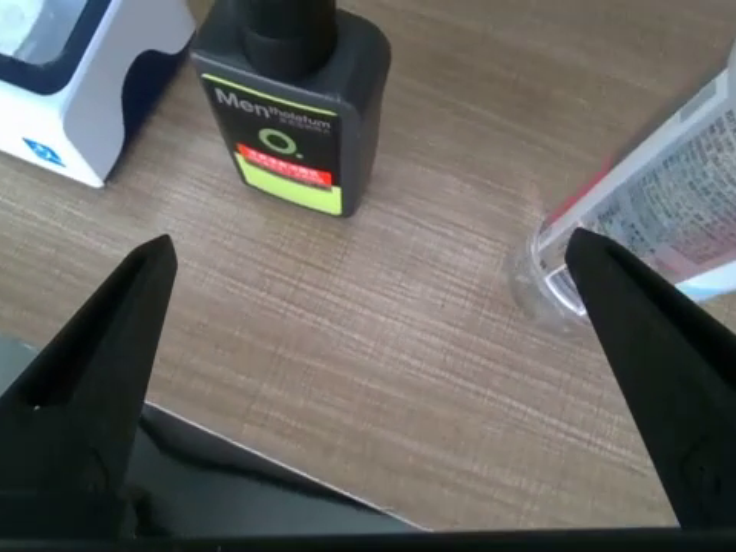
the dark pump bottle at (x=293, y=108) camera depth	0.166 m
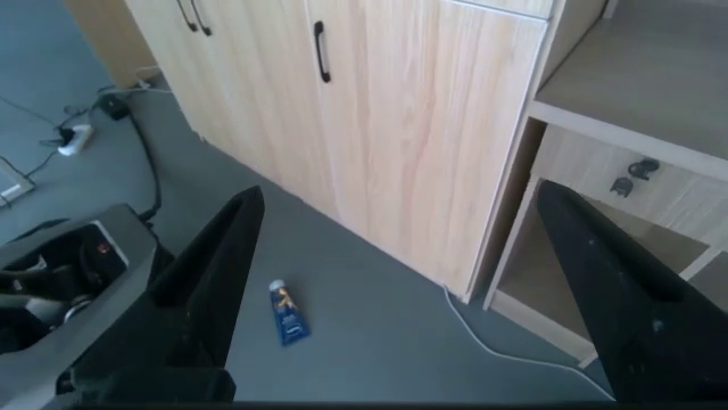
the cabinet doors at (x=375, y=125) camera depth	0.792 m
